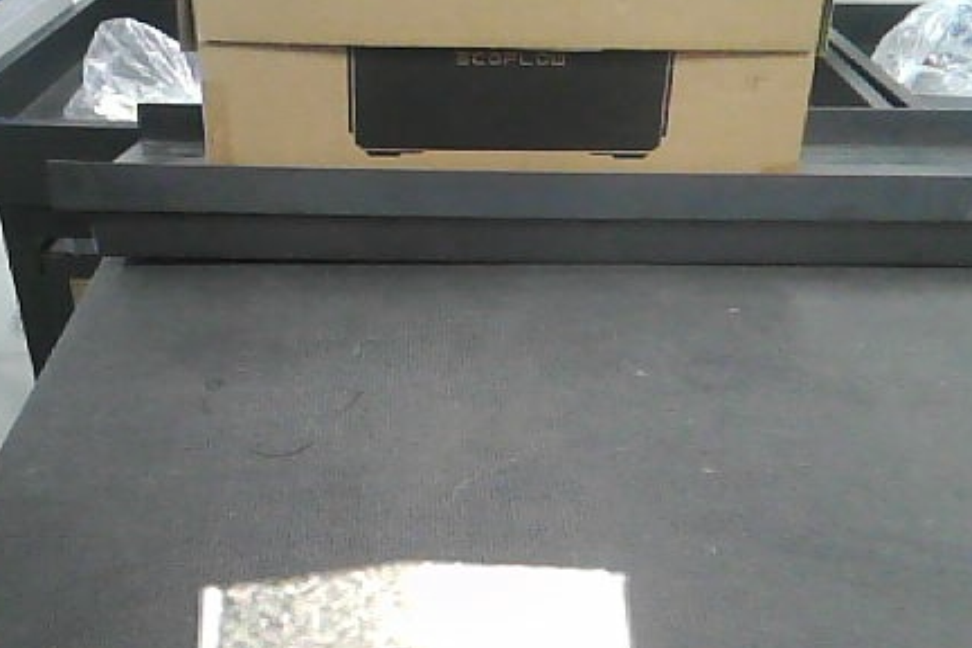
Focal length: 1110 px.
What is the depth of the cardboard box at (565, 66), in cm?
81.5
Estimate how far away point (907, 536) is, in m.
0.615
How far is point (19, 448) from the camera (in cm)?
69.7
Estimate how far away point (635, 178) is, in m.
0.849
